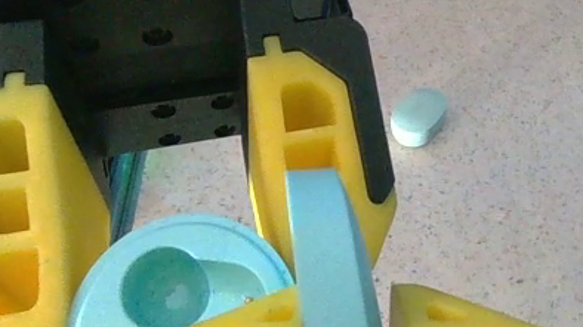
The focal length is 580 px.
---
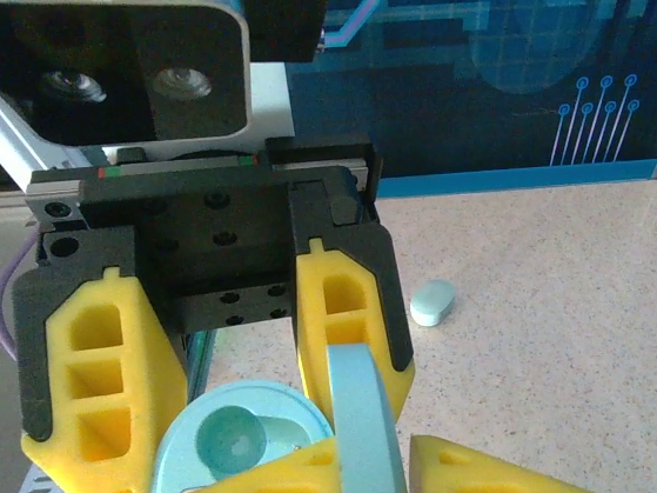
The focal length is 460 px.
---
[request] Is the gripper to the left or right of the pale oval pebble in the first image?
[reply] left
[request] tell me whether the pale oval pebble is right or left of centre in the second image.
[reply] right
